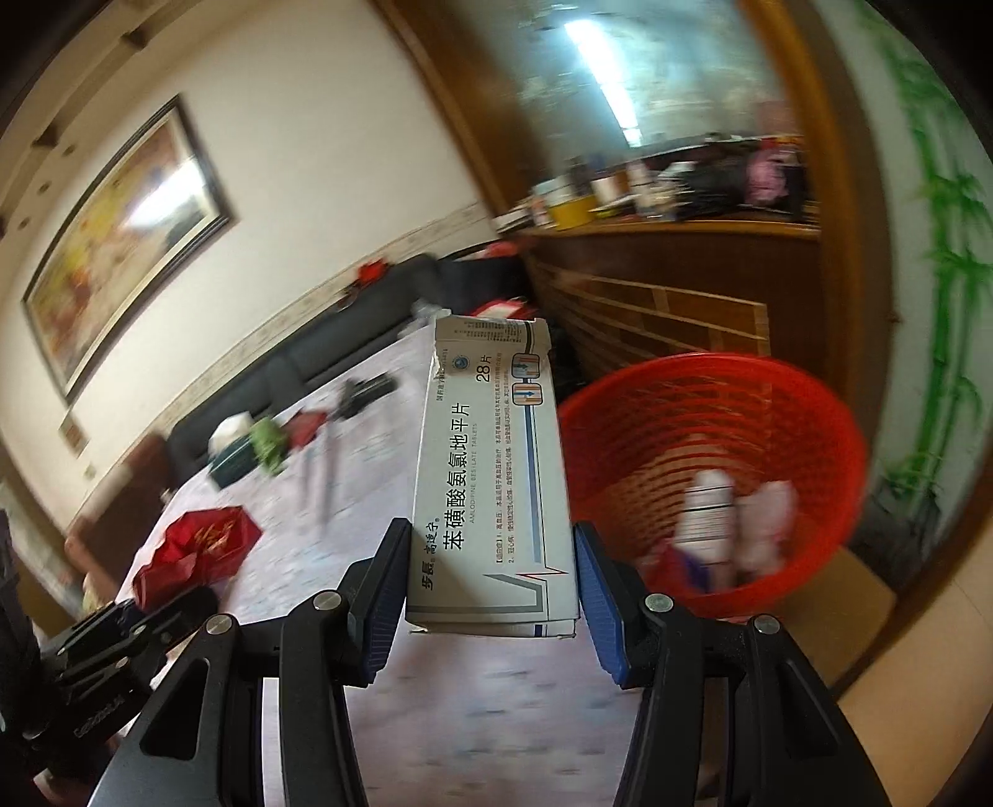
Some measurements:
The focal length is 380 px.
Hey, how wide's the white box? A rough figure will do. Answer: 5 cm
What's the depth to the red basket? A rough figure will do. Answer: 29 cm
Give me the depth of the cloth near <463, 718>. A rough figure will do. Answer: 16 cm
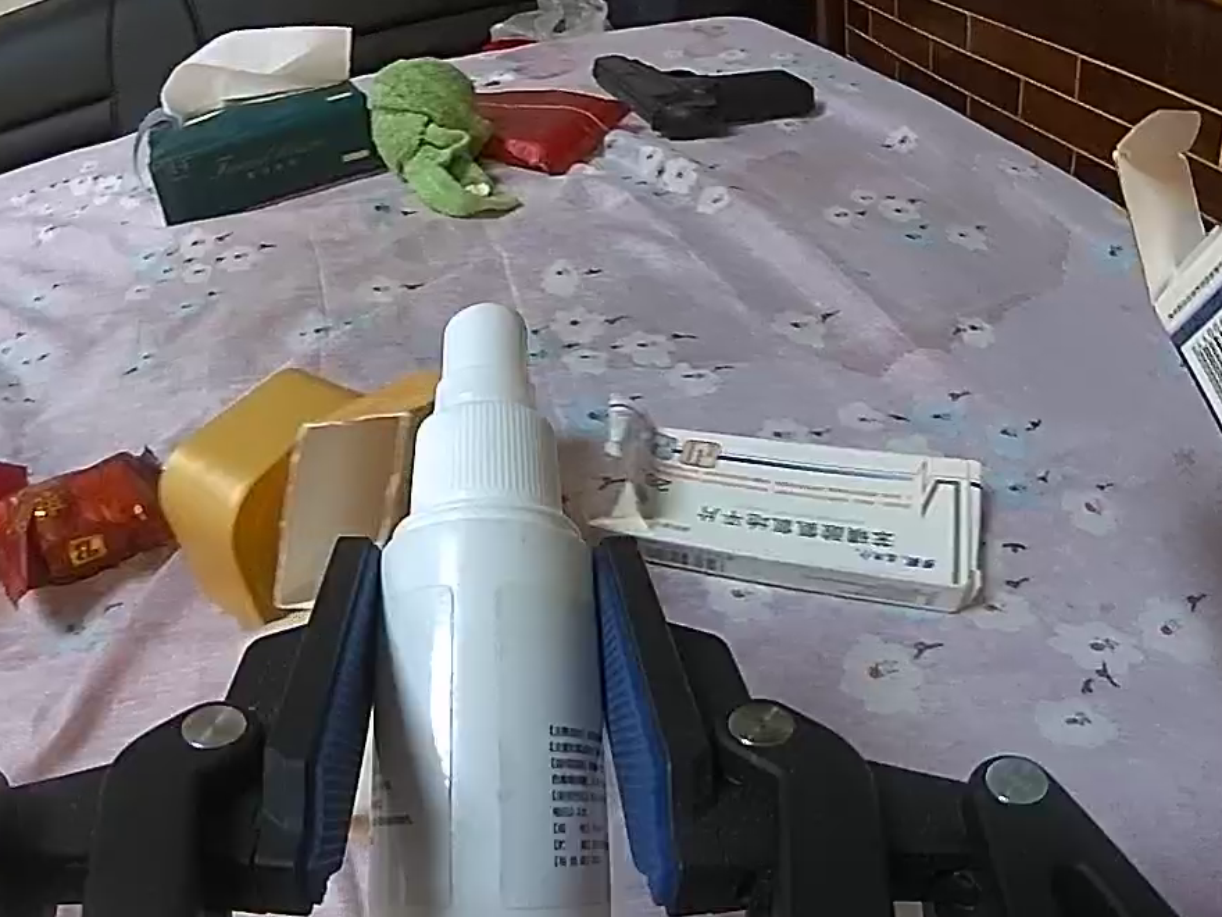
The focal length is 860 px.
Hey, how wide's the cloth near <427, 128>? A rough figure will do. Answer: 6 cm
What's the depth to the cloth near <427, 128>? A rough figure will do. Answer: 49 cm
